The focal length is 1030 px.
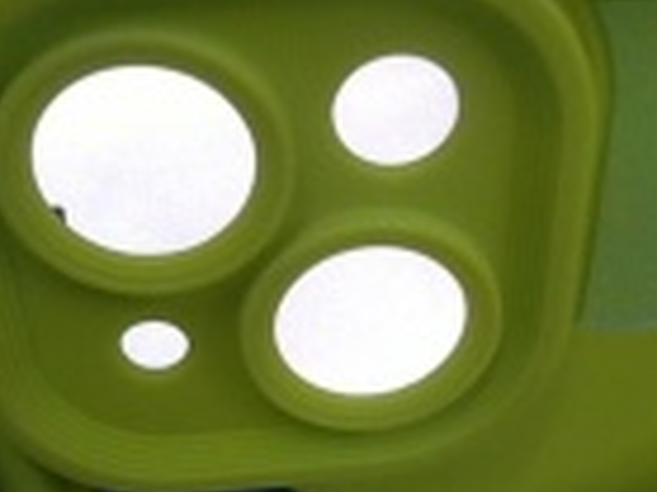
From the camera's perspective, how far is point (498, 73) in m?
0.060

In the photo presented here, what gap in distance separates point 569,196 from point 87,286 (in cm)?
3.1

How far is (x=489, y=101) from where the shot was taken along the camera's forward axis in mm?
61

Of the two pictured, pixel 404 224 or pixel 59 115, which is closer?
pixel 404 224

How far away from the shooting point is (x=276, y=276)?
0.216 feet

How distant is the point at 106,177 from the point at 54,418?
174mm

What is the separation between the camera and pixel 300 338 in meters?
0.227

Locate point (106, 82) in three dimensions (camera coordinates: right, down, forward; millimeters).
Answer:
(-55, -41, 257)

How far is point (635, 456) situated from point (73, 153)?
0.188m

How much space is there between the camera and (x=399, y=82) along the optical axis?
27.9cm

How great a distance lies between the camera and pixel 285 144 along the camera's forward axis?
0.198 ft

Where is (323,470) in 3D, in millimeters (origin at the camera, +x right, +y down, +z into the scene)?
(0, 16, 73)

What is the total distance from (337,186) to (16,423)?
0.091ft

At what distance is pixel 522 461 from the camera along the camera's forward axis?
0.252 ft

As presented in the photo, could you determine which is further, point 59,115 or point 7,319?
point 59,115

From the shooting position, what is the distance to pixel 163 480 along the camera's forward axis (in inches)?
2.88
